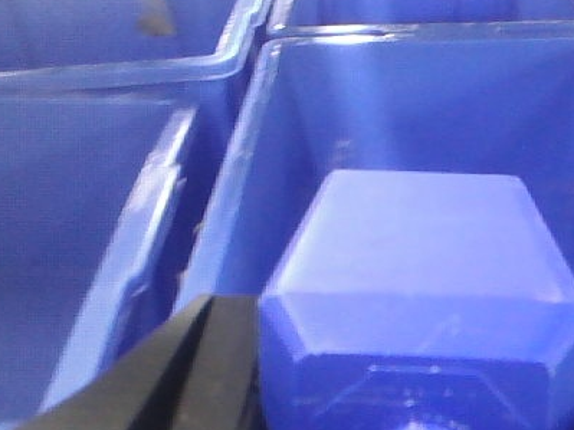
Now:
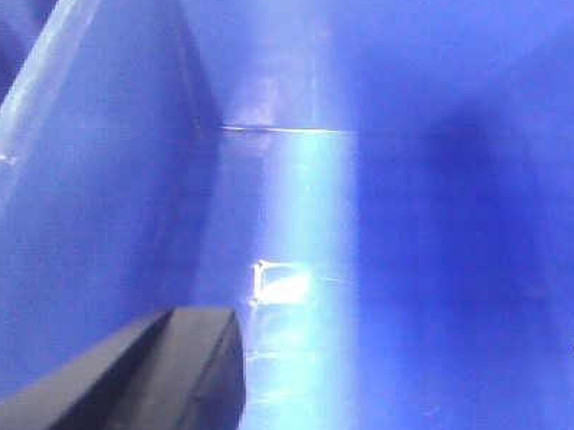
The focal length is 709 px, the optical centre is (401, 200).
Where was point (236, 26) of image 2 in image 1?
[332, 118]
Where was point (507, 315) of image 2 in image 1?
hidden
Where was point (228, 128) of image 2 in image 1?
[324, 189]
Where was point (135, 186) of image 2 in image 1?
[281, 202]
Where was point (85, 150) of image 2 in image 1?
[265, 166]
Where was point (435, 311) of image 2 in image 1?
hidden
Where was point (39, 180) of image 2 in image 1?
[253, 169]
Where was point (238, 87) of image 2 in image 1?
[331, 159]
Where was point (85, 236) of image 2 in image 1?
[266, 212]
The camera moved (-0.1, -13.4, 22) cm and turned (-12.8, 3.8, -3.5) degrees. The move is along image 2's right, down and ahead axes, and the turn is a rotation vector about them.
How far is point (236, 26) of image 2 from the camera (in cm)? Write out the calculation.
Same point in image 1: (332, 118)
Lens distortion: small
Corrected for the turn = (332, 118) rotated by (12.8, -3.8, 3.5) degrees = (289, -57)
Disparity in y = -57 − 26 = -83 px
Pixels from centre = -57 − 200 = -257 px
Depth = (focal length × move down − pixels from centre × move ahead) / disparity = (709 × (-13.4) − (-257) × 22) / (-83) = (-9500.6 − (-5654)) / (-83) = -3846.6 / (-83) = 46.3 cm
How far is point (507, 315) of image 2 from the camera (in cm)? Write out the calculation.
Same point in image 1: hidden, so can't triangulate
Depth ≈ 42.2 cm
